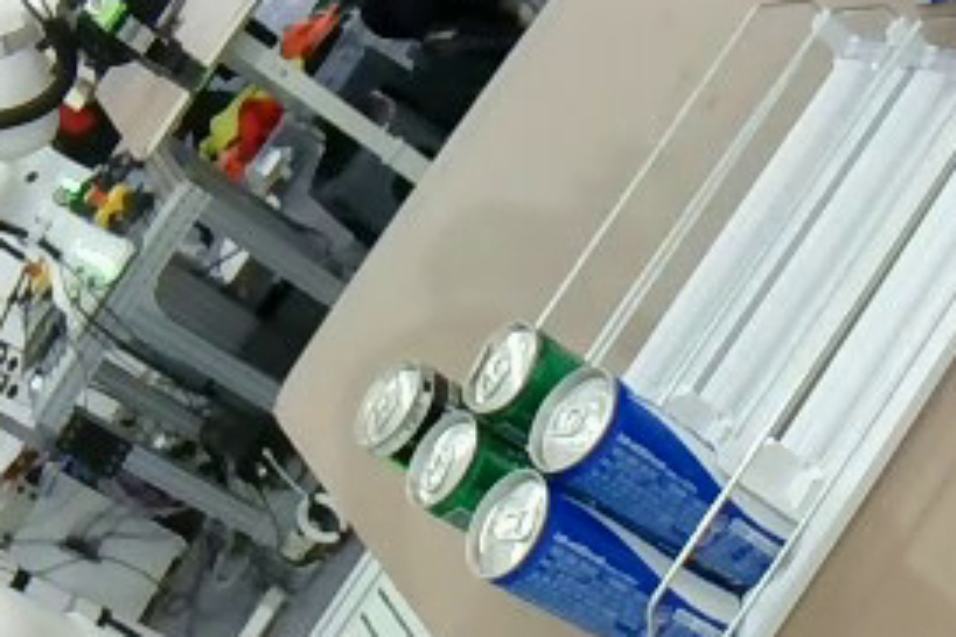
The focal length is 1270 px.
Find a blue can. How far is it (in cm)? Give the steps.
Pixel: (537, 544)
Endpoints: (569, 622), (625, 533)
Apparent size = √((625 - 569)² + (622 - 533)²) = 105 px
Actual size ≈ 4.7 cm
Distance from the camera = focal length · actual size / apparent size = 1270 · 4.7 / 105 = 56.8 cm
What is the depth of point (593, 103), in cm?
101.0
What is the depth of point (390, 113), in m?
3.101
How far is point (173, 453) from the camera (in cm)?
300.5
